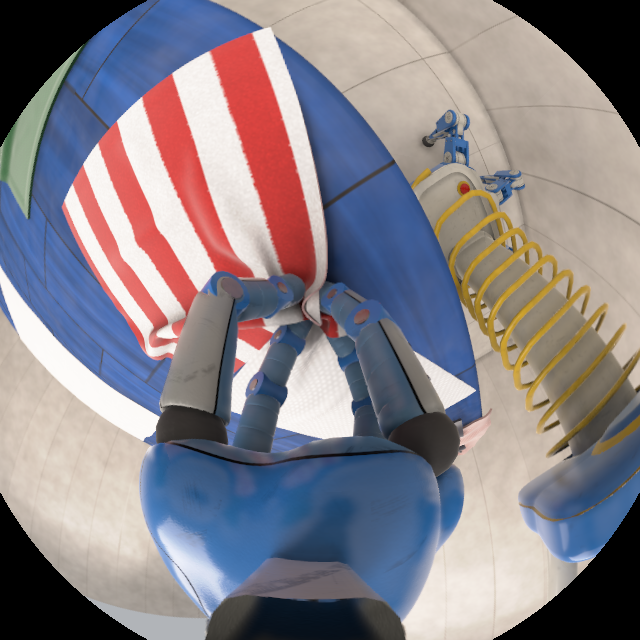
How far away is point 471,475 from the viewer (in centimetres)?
87.7

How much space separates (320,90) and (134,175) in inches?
4.81

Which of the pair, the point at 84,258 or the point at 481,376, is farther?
the point at 481,376

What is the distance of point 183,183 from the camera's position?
9.2 centimetres

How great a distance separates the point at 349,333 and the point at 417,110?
93.7cm

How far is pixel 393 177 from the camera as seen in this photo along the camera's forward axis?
0.313 feet

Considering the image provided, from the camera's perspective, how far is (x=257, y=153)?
8.7 cm

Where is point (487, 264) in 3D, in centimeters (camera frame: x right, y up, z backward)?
(43.8, 14.5, -44.3)

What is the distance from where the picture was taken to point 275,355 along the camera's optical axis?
0.393 ft

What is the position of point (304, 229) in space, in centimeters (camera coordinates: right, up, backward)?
(-0.9, 5.1, -11.5)

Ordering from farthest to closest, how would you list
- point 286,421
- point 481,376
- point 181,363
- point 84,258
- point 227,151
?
point 481,376, point 286,421, point 84,258, point 227,151, point 181,363

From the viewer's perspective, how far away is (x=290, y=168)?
0.093 metres

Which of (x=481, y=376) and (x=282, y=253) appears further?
(x=481, y=376)

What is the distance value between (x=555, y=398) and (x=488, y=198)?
51.8cm

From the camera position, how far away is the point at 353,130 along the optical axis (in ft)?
0.263

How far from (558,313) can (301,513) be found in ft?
1.508

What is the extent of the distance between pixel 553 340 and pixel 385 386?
17.64 inches

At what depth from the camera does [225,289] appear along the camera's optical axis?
70 mm

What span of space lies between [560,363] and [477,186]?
0.504 m

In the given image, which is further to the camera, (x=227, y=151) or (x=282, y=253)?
(x=282, y=253)

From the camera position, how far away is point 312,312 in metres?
0.122

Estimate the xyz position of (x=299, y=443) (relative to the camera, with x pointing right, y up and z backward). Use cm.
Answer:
(-3.5, -21.3, -33.5)

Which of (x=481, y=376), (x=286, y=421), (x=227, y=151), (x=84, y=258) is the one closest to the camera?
(x=227, y=151)
